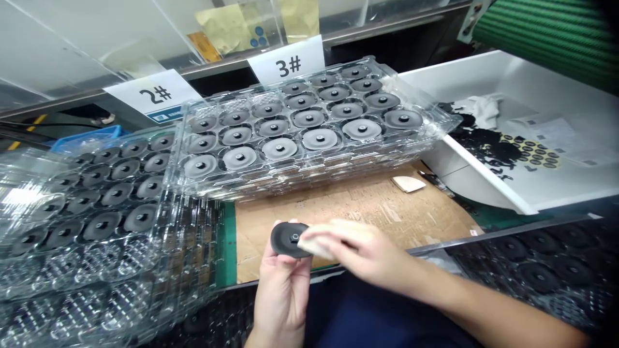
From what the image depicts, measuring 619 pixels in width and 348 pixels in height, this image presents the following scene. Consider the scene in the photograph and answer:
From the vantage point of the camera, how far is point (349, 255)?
0.15 metres

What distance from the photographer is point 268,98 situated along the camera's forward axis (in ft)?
1.23

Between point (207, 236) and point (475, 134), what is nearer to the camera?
point (207, 236)

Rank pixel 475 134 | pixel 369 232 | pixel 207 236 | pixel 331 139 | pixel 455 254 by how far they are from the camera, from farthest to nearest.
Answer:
1. pixel 455 254
2. pixel 475 134
3. pixel 207 236
4. pixel 331 139
5. pixel 369 232

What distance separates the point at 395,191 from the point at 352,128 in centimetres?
22.4

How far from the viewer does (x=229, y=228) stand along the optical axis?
0.36 m

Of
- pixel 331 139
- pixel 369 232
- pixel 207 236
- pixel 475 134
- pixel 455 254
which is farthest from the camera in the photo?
pixel 455 254

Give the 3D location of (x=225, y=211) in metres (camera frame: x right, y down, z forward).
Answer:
(-0.208, 0.128, 0.385)

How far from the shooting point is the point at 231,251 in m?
0.34

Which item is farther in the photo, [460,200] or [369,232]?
[460,200]

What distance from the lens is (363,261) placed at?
0.14m

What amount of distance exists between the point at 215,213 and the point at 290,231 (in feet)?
0.85

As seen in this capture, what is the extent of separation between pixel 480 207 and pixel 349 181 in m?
0.27

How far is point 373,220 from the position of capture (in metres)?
0.33

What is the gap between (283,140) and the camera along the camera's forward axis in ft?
0.89

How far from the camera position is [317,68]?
456 millimetres

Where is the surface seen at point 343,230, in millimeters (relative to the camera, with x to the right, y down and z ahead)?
(39, 79, 158)

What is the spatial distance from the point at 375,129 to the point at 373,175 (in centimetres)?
16.7

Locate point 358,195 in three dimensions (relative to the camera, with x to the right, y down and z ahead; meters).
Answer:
(0.123, 0.068, 0.359)

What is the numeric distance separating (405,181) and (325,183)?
184mm

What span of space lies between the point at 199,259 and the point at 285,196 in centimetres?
22.3

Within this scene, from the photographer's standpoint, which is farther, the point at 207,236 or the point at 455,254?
the point at 455,254

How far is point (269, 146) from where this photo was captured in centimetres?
26.8
